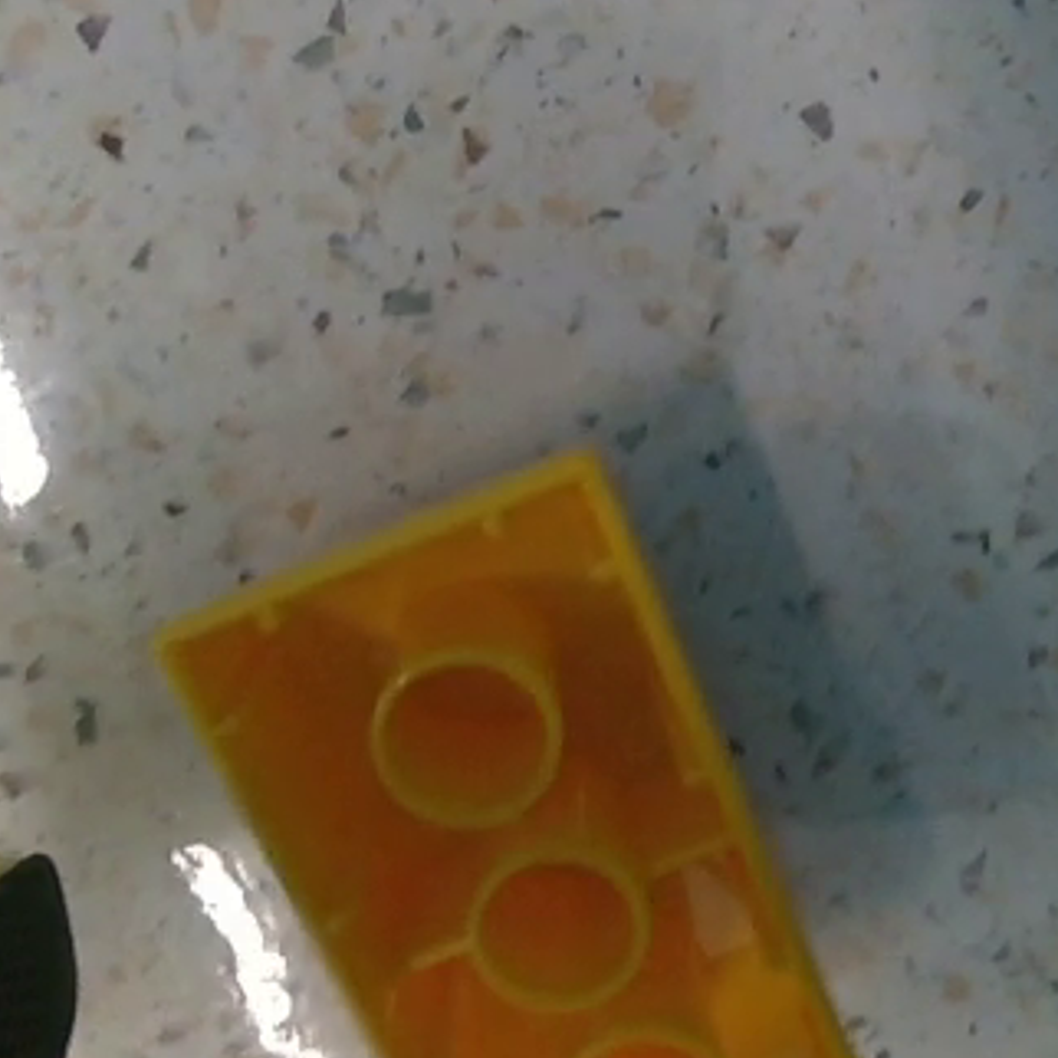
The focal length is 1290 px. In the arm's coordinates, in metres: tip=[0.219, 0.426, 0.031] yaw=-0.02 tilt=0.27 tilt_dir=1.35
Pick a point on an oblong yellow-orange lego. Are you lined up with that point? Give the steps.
Oblong yellow-orange lego: pixel (533, 875)
Where the gripper would land: (585, 921)
Error right in the image ≈ -0.003 m
Error up in the image ≈ 0.004 m
Image right, in the arm's axes = (cos(yaw), sin(yaw)) = (cos(-0.02), sin(-0.02)) = (1.000, -0.020)
Image up, in the arm's axes = (-sin(yaw), cos(yaw)) = (0.020, 1.000)
Move = error right × image right + error up × image up = -0.003 × (1.000, -0.020) + 0.004 × (0.020, 1.000) = (-0.003, 0.004) m
Target = tip + move = (0.219, 0.426) + (-0.003, 0.004) = (0.216, 0.430) m
Distance to move = √((-0.003)² + 0.004²) = 0.005 m
Lined up (within 0.02 m)? 0.005 < 0.02, so yes
